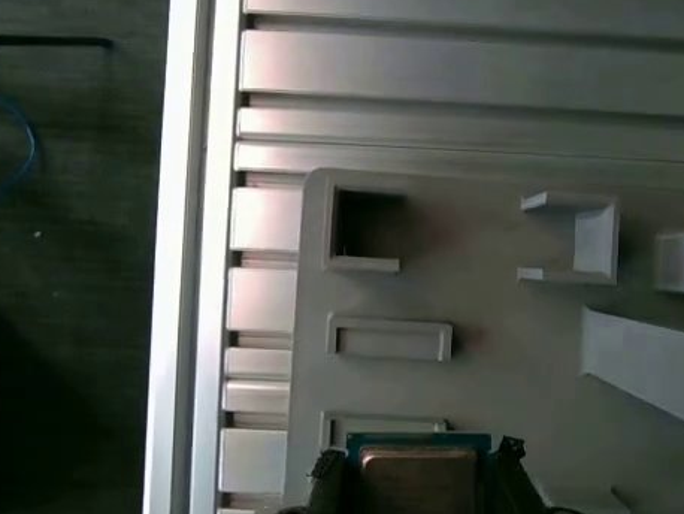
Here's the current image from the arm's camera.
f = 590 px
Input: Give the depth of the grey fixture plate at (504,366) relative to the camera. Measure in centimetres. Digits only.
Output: 28.8
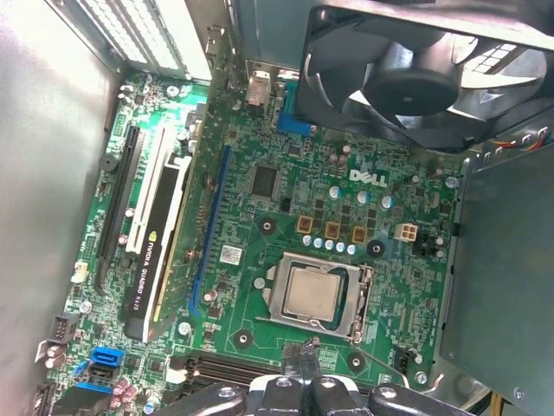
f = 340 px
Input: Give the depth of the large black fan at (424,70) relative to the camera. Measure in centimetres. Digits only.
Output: 12.5
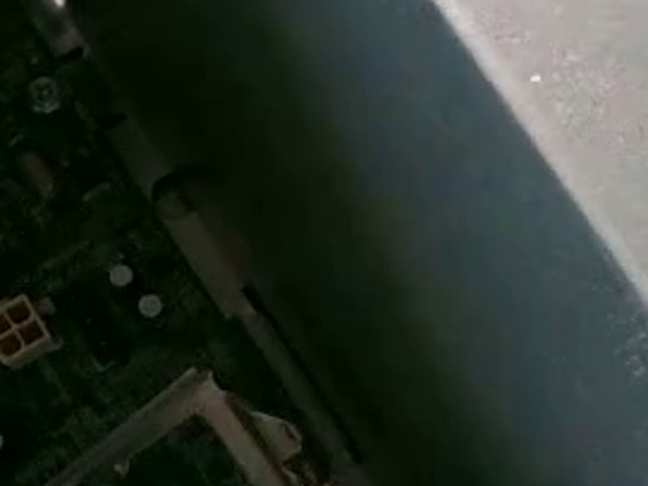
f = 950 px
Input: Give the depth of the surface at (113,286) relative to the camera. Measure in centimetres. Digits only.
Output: 19.6
